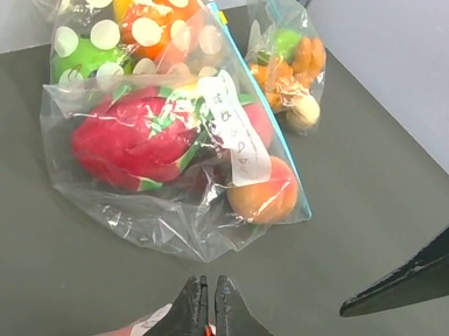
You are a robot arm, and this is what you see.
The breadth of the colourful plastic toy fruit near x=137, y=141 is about 109mm.
